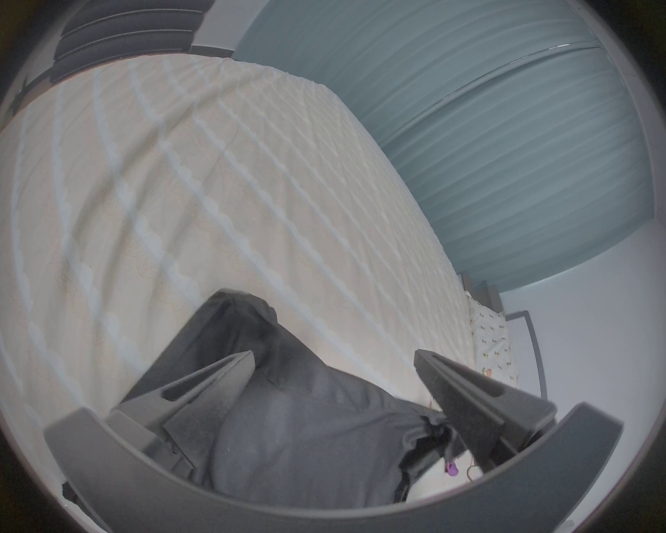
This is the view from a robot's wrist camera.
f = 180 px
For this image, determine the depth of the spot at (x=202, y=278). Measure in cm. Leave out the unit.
15.2

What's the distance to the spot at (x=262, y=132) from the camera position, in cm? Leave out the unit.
27.5

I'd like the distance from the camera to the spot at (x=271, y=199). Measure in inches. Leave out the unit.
9.6

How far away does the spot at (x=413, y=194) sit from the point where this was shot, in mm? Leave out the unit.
1228

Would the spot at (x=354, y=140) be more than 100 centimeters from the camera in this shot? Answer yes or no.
No

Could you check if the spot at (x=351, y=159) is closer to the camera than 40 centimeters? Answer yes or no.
No

